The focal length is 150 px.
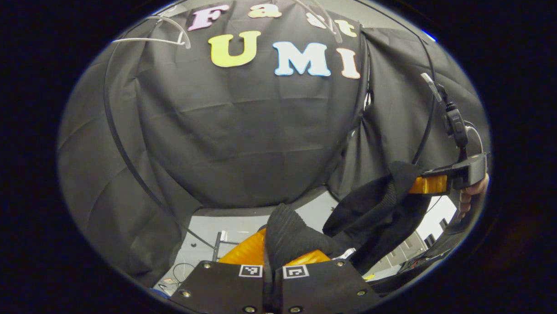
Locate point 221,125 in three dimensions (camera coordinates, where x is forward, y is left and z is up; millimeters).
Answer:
(766, 320, 200)

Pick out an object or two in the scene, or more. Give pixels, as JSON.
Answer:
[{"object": "thin white wire hanger", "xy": [163, 35]}]

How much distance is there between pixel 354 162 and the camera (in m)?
1.070

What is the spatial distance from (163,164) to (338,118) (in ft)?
4.046

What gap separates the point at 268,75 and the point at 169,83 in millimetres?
585

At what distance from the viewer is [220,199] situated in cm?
103.3

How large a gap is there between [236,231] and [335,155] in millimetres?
993

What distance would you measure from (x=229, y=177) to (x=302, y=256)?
0.928m

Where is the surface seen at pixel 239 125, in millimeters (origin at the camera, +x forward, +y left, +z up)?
(792, 223, 204)

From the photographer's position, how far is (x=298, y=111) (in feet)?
2.727

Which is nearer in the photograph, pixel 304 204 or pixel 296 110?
pixel 296 110

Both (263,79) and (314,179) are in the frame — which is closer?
(263,79)

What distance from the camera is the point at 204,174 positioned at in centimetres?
88.4

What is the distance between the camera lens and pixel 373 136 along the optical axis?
2.921 ft

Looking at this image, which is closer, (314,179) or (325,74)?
(325,74)

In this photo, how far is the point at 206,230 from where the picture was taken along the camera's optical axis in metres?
0.892

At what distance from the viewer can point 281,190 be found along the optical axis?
3.592 feet

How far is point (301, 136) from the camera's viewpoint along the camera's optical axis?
0.906 meters
